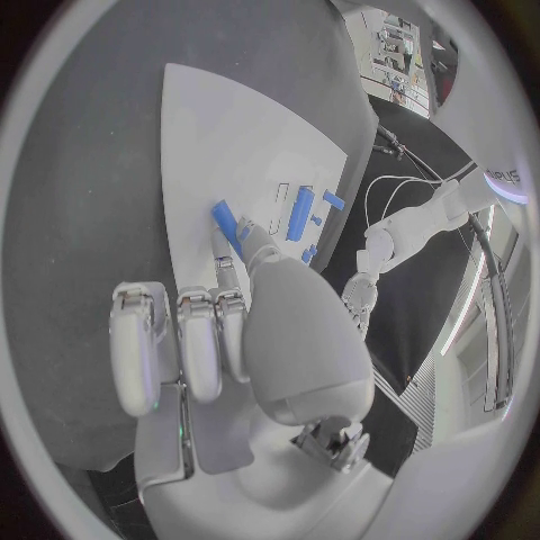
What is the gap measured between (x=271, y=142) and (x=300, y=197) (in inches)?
2.77

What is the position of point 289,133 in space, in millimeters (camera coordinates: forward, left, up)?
(148, -28, 126)

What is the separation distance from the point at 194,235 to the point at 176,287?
0.049m

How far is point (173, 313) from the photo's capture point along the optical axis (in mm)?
146

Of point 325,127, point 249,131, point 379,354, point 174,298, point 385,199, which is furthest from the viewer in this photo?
point 379,354

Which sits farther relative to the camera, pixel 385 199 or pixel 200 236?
pixel 385 199

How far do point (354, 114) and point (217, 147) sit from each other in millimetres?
361

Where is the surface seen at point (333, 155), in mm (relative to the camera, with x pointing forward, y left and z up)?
(255, -137, 183)

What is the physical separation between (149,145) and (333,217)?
50.6 centimetres

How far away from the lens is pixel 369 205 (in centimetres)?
72.6

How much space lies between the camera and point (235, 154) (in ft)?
0.379

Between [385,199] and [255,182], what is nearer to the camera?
[255,182]

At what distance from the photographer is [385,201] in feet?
2.213

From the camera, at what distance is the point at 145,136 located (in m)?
0.062

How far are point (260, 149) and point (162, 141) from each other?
0.091 m

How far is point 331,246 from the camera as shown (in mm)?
669

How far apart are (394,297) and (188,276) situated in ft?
3.618

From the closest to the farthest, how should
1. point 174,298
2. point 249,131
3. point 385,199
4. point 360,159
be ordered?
point 249,131 → point 174,298 → point 360,159 → point 385,199

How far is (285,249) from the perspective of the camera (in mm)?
268

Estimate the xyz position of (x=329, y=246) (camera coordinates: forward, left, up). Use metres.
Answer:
(0.622, -0.277, 0.077)

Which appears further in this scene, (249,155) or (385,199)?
(385,199)

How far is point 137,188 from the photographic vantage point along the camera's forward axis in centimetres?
7.3

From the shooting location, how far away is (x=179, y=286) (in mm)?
135
